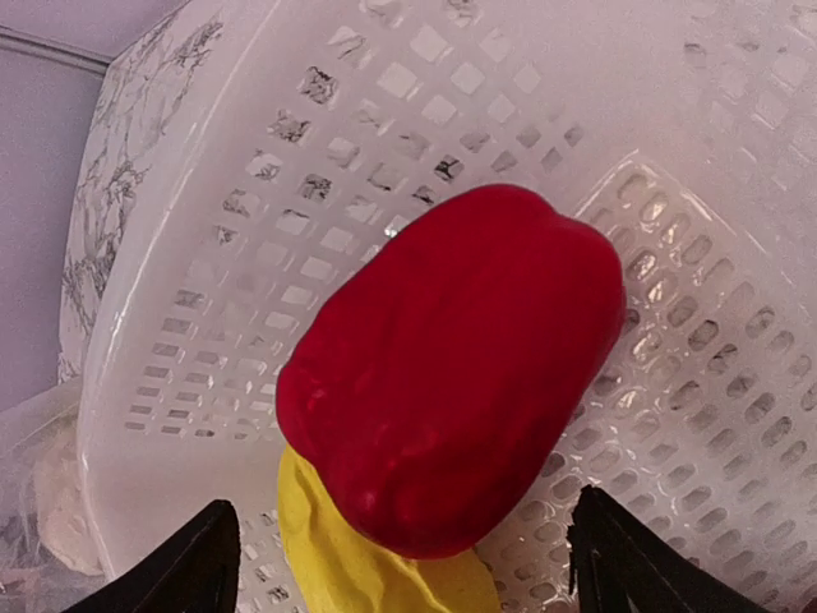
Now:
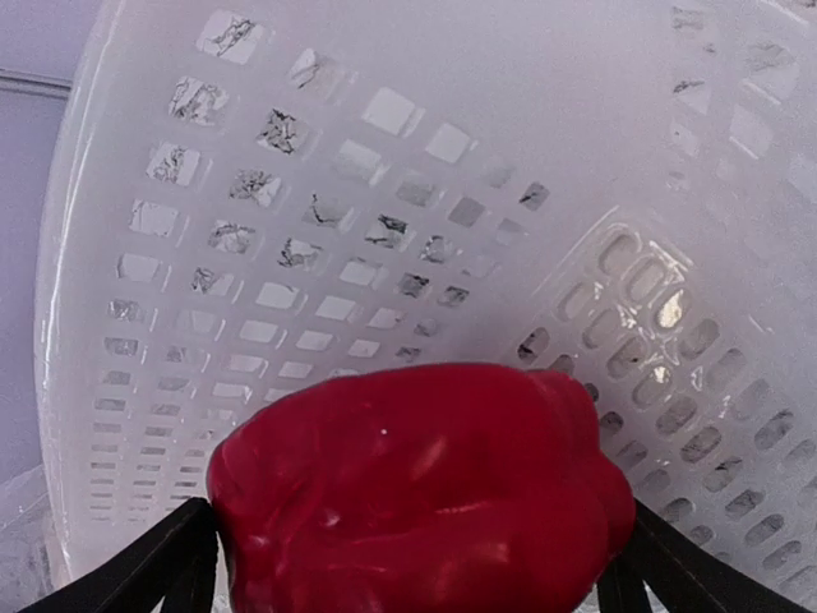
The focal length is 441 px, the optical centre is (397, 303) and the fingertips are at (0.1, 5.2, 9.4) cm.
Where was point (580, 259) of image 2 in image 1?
[603, 191]
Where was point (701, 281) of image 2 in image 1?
[697, 207]
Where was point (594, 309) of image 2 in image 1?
[614, 228]
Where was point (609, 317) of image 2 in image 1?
[627, 234]
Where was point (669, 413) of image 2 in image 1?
[676, 310]
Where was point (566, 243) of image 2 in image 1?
[592, 178]
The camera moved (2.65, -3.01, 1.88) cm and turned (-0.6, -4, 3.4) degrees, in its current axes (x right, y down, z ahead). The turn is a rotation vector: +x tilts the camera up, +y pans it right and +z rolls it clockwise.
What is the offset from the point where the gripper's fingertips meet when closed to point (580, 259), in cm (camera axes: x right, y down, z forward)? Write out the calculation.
Match in image 1: (603, 191)
Lens distortion: too large to triangulate
Depth by eye ≈ 10.2 cm
Right of the camera ≈ 4.5 cm
Down from the camera ≈ -1.1 cm
Offset = (right, down, depth) − fingertips = (4.5, -1.1, 10.2) − (0.1, 5.2, 9.4) = (4.4, -6.3, 0.8) cm
Between the fingers? no
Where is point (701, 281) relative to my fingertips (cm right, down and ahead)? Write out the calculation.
Match in image 1: (697, 207)
Lens distortion: too large to triangulate
Depth by eye ≈ 8.2 cm
Right of the camera ≈ 6.8 cm
Down from the camera ≈ -0.5 cm
Offset = (right, down, depth) − fingertips = (6.8, -0.5, 8.2) − (0.1, 5.2, 9.4) = (6.7, -5.7, -1.2) cm
Between the fingers? no
